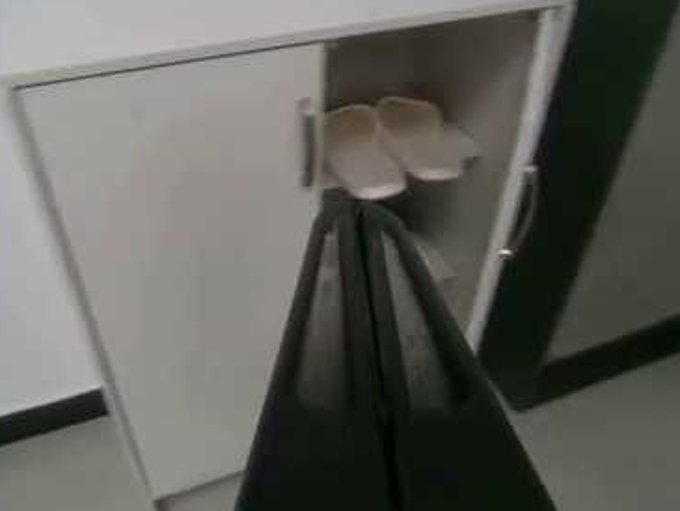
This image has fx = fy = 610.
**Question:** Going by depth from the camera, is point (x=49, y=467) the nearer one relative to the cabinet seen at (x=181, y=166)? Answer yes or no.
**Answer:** no

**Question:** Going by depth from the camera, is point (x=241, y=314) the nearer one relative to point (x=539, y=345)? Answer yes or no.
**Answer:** yes

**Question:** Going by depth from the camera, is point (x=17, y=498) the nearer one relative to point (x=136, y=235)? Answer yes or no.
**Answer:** no

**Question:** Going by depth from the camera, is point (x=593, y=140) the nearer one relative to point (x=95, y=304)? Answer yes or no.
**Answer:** no

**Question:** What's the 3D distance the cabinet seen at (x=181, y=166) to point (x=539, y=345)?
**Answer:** distance from the cabinet seen at (x=181, y=166) to point (x=539, y=345) is roughly 755mm

